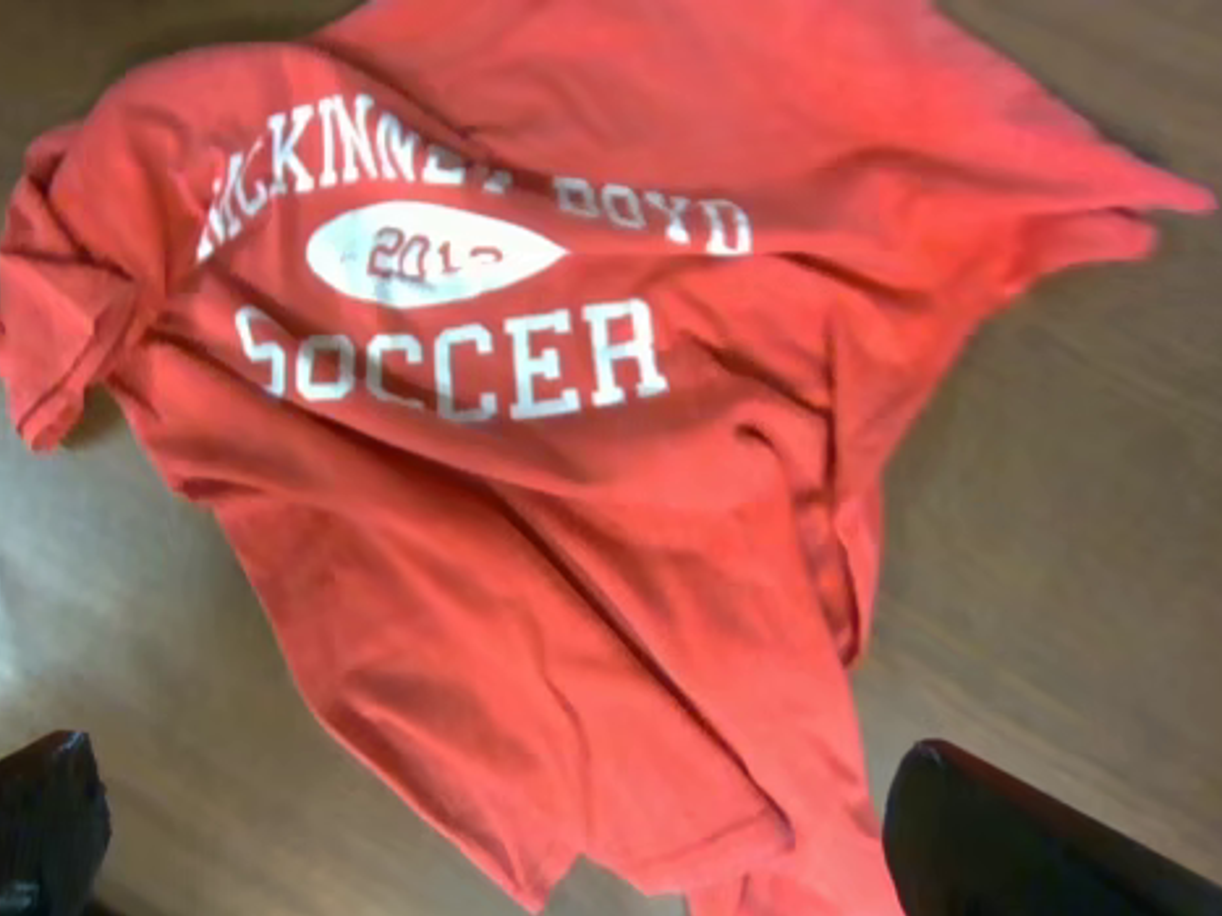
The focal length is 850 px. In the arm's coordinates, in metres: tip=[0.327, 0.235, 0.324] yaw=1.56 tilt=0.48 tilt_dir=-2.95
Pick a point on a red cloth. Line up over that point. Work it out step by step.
Red cloth: pixel (516, 276)
Going straight down, the gripper lands at: (567, 564)
Error right in the picture: about -0.027 m
Error up in the picture: about 0.148 m
Picture right, in the arm's axes = (cos(yaw), sin(yaw)) = (cos(1.56), sin(1.56)) = (0.011, 1.000)
Picture up, in the arm's axes = (-sin(yaw), cos(yaw)) = (-1.000, 0.011)
Move = error right * picture right + error up * picture up = -0.027 * (0.011, 1.000) + 0.148 * (-1.000, 0.011) = (-0.148, -0.025) m
Goal = tip + move = (0.327, 0.235) + (-0.148, -0.025) = (0.179, 0.210) m
Distance to move = sqrt((-0.148)^2 + (-0.025)^2) = 0.150 m
Lined up before moving (within 0.02 m)? 0.150 >= 0.02, so no
